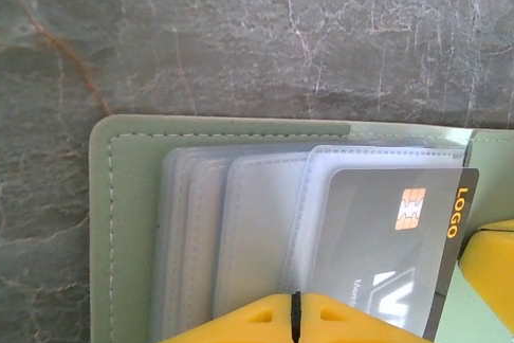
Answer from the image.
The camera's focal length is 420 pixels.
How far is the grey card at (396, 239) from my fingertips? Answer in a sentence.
The gap from the gripper tips to the grey card at (396, 239) is around 0.033 meters.
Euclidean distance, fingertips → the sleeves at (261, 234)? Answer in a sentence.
The distance separating the sleeves at (261, 234) from the fingertips is 0.021 meters.
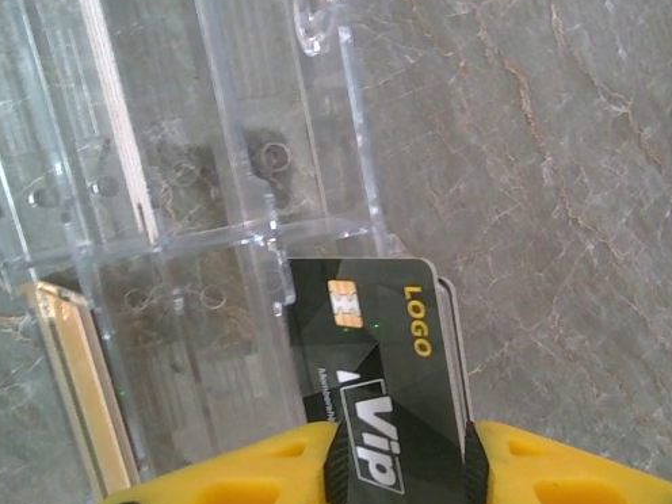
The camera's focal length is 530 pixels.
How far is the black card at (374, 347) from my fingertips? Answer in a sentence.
The gap from the gripper tips to the black card at (374, 347) is around 0.028 meters.
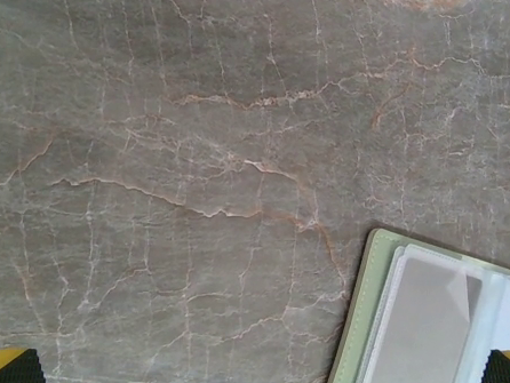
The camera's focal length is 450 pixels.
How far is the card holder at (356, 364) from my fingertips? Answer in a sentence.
The gap from the gripper tips to the card holder at (356, 364) is around 0.122 meters.
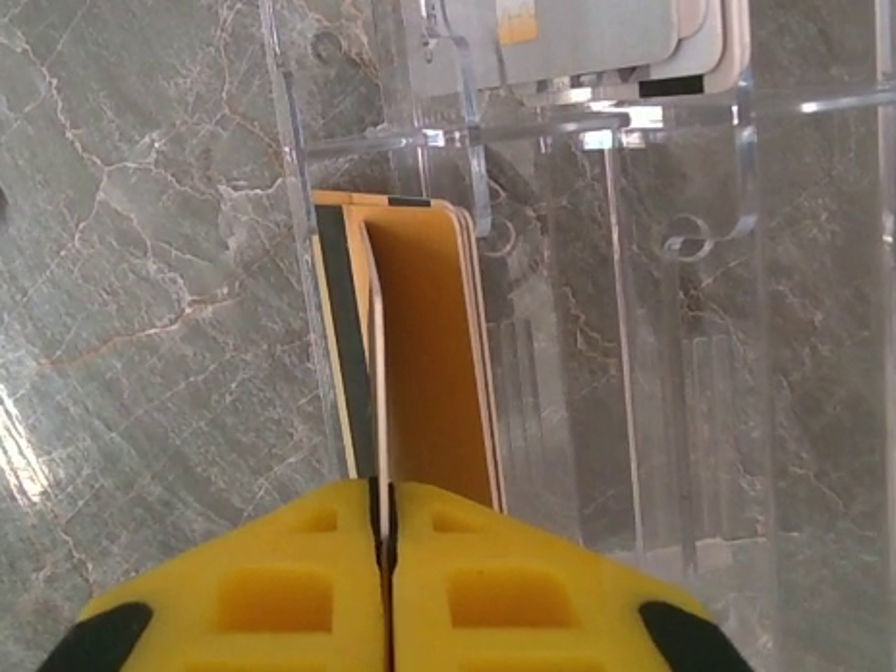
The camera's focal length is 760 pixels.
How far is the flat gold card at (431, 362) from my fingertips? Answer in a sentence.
The gap from the gripper tips to the flat gold card at (431, 362) is around 0.023 meters.
